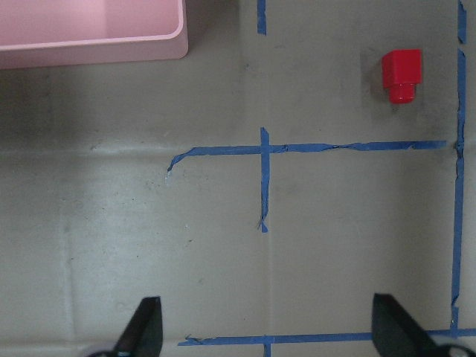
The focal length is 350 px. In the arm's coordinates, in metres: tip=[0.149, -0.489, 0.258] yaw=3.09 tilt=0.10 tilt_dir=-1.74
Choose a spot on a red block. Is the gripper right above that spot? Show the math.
Red block: at (400, 63)
Spot straight below the gripper: (247, 222)
Offset right in the picture: about 0.170 m
Offset up in the picture: about 0.177 m
Picture right, in the arm's axes = (cos(yaw), sin(yaw)) = (cos(3.09), sin(3.09)) = (-0.999, 0.052)
Picture up, in the arm's axes = (-sin(yaw), cos(yaw)) = (-0.052, -0.999)
Move = offset right * picture right + offset up * picture up = 0.170 * (-0.999, 0.052) + 0.177 * (-0.052, -0.999) = (-0.179, -0.168) m
New position = tip + move = (0.149, -0.489) + (-0.179, -0.168) = (-0.030, -0.657) m
Distance to move = sqrt((-0.179)^2 + (-0.168)^2) = 0.245 m
Lined up (within 0.02 m)? 0.245 >= 0.02, so no
